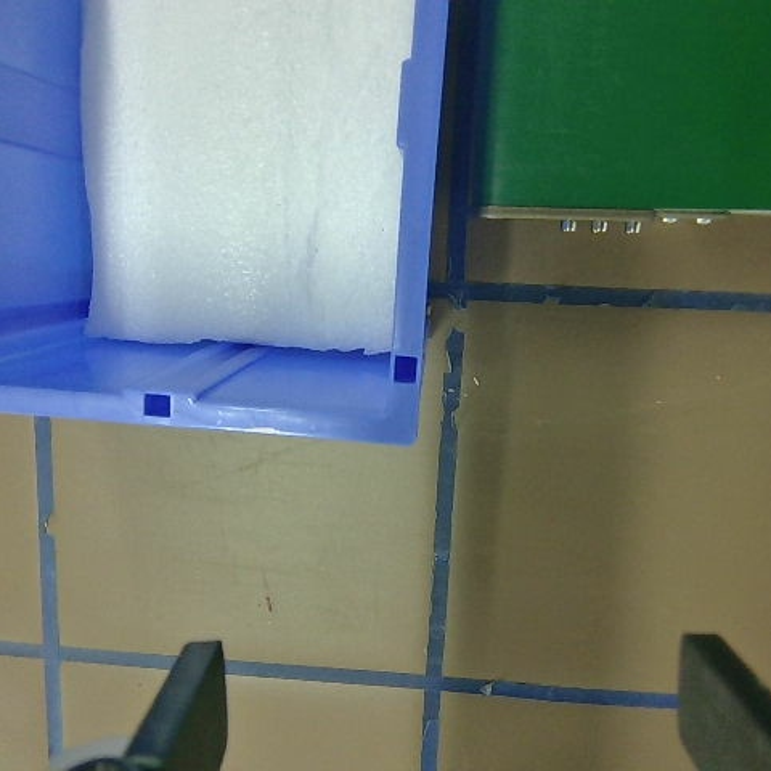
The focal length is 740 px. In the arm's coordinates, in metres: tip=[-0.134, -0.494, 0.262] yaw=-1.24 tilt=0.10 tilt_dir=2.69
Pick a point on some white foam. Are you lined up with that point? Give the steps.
White foam: at (243, 156)
Spot straight below the gripper: (444, 409)
Error right in the image: about -0.105 m
Error up in the image: about 0.135 m
Image right, in the arm's axes = (cos(yaw), sin(yaw)) = (cos(-1.24), sin(-1.24)) = (0.325, -0.946)
Image up, in the arm's axes = (-sin(yaw), cos(yaw)) = (0.946, 0.325)
Move = error right * image right + error up * image up = -0.105 * (0.325, -0.946) + 0.135 * (0.946, 0.325) = (0.094, 0.143) m
Target = tip + move = (-0.134, -0.494) + (0.094, 0.143) = (-0.040, -0.351) m
Distance to move = sqrt(0.094^2 + 0.143^2) = 0.171 m
Lined up (within 0.02 m)? 0.171 >= 0.02, so no
